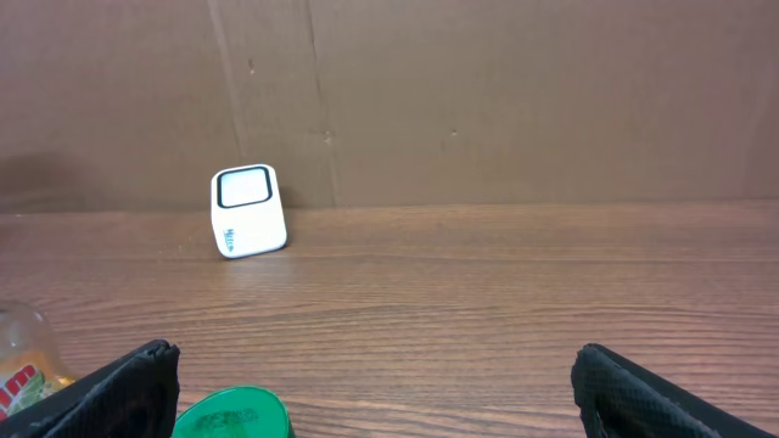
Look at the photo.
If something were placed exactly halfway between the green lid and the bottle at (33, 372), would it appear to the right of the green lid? no
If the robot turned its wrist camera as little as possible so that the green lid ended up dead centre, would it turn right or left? left
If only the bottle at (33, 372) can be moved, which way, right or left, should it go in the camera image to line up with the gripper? right
